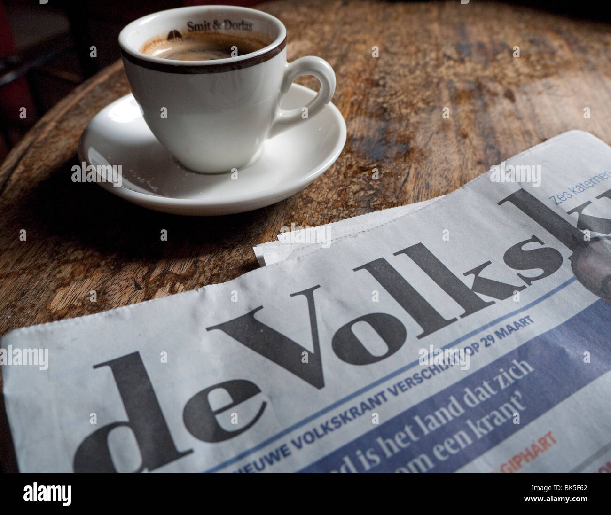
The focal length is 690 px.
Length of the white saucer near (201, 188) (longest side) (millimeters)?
About 135 mm.
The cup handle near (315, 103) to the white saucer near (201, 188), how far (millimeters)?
Around 74 mm, point to point.
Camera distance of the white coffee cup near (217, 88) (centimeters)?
32.1 cm or so.
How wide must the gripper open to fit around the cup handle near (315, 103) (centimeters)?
Probably around 2.6 cm.
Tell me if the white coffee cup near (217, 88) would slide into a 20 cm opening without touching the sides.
yes
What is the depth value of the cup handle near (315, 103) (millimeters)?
Looks like 358 mm.
